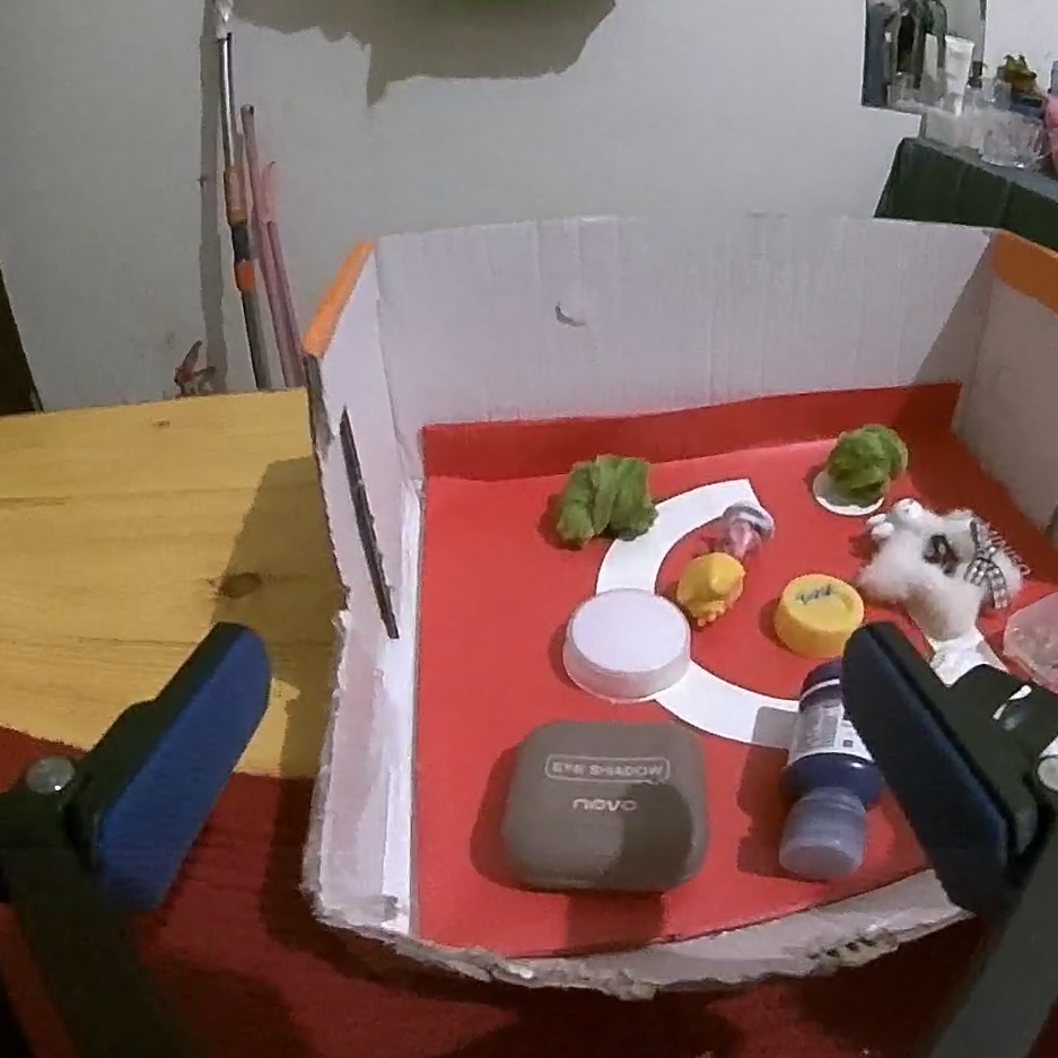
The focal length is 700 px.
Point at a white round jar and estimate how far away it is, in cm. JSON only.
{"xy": [627, 644], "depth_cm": 19.4}
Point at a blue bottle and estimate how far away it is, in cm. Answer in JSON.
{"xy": [824, 788], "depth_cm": 13.8}
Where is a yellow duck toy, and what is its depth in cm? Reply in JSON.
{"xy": [711, 585], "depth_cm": 20.8}
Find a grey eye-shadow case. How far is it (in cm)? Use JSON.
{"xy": [604, 805], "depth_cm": 13.7}
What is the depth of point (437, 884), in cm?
13.8
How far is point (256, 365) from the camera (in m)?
1.24
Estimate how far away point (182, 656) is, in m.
0.21
